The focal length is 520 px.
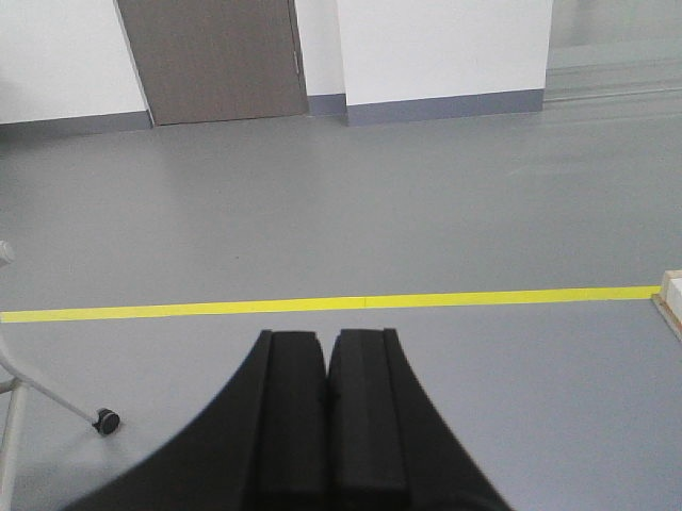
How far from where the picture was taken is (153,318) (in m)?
1.559

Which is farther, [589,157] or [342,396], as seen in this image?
[589,157]

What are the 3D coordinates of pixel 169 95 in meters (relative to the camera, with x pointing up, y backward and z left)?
(0.763, -2.983, 0.895)

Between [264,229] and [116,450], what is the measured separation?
932 millimetres

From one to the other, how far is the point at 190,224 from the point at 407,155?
3.184 feet

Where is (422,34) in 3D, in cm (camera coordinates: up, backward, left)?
(91.0, -246.1, -43.2)

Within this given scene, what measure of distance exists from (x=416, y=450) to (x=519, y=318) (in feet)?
4.524

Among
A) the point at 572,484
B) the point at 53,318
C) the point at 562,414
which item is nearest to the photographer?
the point at 572,484

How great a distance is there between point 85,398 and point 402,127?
1857 millimetres

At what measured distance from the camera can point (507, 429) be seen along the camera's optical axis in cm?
110.2

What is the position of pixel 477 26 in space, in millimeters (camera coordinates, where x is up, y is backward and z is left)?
(931, -2416, -675)

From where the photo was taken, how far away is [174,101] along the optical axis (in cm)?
300.1

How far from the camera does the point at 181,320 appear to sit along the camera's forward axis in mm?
1534

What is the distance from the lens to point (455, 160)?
2.224m

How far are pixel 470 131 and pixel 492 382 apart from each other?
1.506 metres

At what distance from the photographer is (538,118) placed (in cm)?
247.6

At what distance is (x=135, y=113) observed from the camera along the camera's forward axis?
120.05 inches

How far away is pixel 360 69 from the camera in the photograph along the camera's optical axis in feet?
8.426

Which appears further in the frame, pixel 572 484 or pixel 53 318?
pixel 53 318

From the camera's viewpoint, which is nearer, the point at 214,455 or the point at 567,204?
the point at 214,455

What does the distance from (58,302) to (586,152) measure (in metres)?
2.013

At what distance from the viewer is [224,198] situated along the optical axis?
2182 mm

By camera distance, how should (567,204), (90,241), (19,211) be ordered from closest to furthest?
(567,204) → (90,241) → (19,211)
